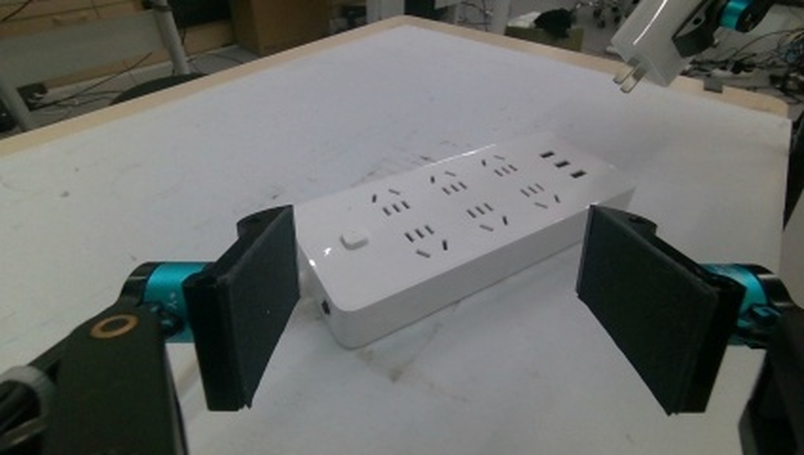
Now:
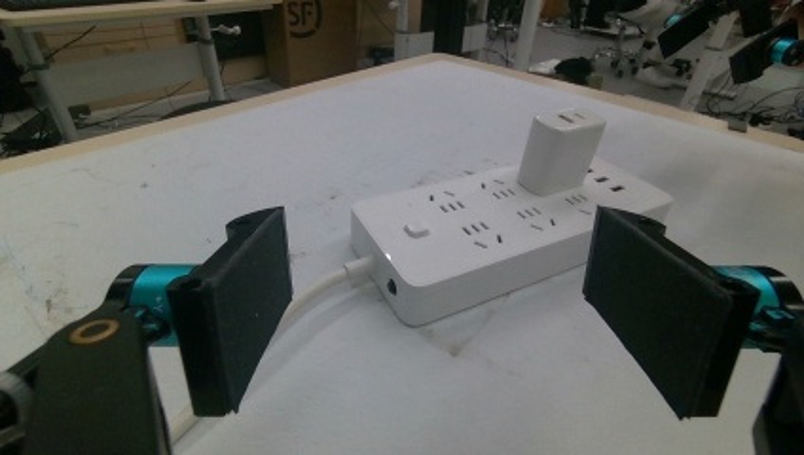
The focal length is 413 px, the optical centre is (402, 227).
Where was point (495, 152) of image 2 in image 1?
[455, 132]
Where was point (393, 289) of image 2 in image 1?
[327, 310]
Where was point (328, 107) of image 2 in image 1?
[278, 87]
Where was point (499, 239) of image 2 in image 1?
[444, 246]
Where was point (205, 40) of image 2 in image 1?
[161, 7]
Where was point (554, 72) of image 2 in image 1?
[534, 27]
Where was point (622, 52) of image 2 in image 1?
[605, 0]
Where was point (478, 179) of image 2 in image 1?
[428, 171]
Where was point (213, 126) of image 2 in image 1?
[148, 117]
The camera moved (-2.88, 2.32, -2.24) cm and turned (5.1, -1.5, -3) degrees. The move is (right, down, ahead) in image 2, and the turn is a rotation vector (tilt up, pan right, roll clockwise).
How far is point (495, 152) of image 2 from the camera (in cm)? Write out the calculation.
Match in image 1: (455, 132)
Lens distortion: small
Corrected for the turn = (455, 132) rotated by (-5.1, 1.5, 3) degrees = (469, 173)
Shift in x = 469 - 495 = -26 px
Pixels from centre = 469 - 402 = 67 px
Depth = (focal length * move right - pixels from centre * move ahead) / shift = (413 * (-2.88) - 67 * (-2.24)) / (-26) = (-1189.44 - (-150.08)) / (-26) = -1039.36 / (-26) = 40.0 cm
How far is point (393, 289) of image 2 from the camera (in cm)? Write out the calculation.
Match in image 1: (327, 310)
Lens distortion: small
Corrected for the turn = (327, 310) rotated by (-5.1, 1.5, 3) degrees = (331, 345)
Shift in x = 331 - 393 = -62 px
Pixels from centre = 331 - 402 = -71 px
Depth = (focal length * move right - pixels from centre * move ahead) / shift = (413 * (-2.88) - (-71) * (-2.24)) / (-62) = (-1189.44 - 159.04) / (-62) = -1348.48 / (-62) = 21.7 cm
